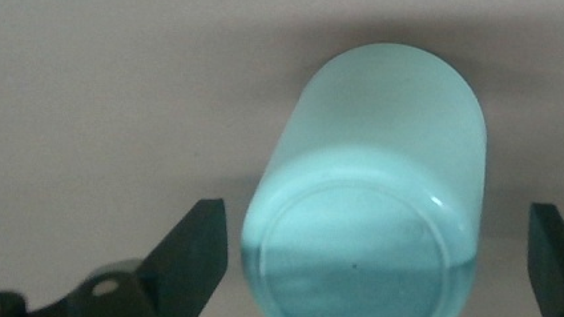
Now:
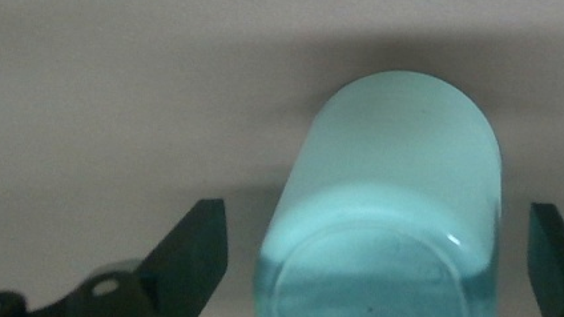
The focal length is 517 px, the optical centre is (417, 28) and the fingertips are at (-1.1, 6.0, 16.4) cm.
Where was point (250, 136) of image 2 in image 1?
[240, 113]
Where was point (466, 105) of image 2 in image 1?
[453, 77]
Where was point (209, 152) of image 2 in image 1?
[200, 132]
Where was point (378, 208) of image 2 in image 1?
[361, 169]
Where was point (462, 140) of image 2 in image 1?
[447, 110]
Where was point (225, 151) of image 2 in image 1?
[215, 129]
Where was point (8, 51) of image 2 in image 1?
out of view
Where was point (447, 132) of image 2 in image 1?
[432, 101]
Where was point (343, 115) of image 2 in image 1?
[331, 83]
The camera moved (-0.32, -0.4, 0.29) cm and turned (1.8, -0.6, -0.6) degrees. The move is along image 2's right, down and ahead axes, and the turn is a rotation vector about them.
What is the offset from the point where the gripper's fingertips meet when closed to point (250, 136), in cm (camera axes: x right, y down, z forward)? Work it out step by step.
In image 1: (240, 113)
Lens distortion: small
Without the rotation = (240, 113) rotated by (-1.8, 0.6, 0.6) degrees = (244, 128)
Disparity in y = 128 - 136 = -8 px, too small to triangulate
Depth ≈ 19.8 cm
Right of the camera = (x - centre x) × depth / focal length = (250 - 417) × 19.8 / 517 = -6.4 cm
Down from the camera = (y - centre y) × depth / focal length = (136 - 28) × 19.8 / 517 = 4.1 cm
From the fingertips = (right, down, depth) - fingertips = (-6.4, 4.1, 19.8) - (-1.1, 6.0, 16.4) = (-5.3, -1.9, 3.4) cm
Between the fingers? no
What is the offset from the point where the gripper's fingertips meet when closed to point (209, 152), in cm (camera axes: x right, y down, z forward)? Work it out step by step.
In image 1: (200, 132)
Lens distortion: small
Without the rotation = (200, 132) rotated by (-1.8, 0.6, 0.6) degrees = (204, 146)
Disparity in y = 146 - 152 = -6 px, too small to triangulate
Depth ≈ 20.0 cm
Right of the camera = (x - centre x) × depth / focal length = (209 - 417) × 20.0 / 517 = -8.0 cm
Down from the camera = (y - centre y) × depth / focal length = (152 - 28) × 20.0 / 517 = 4.8 cm
From the fingertips = (right, down, depth) - fingertips = (-8.0, 4.8, 20.0) - (-1.1, 6.0, 16.4) = (-6.9, -1.2, 3.6) cm
Between the fingers? no
